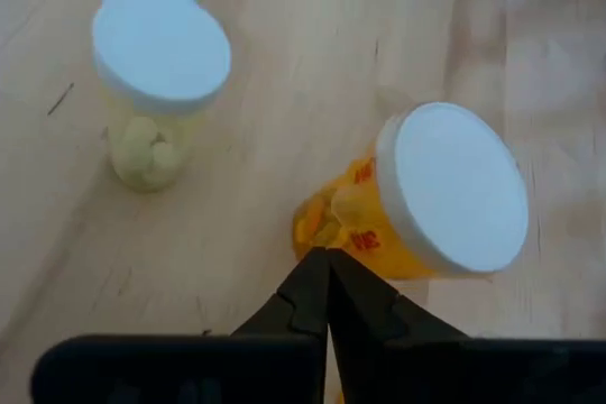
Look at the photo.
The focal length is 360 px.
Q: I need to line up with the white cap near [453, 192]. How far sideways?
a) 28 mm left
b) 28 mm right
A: b
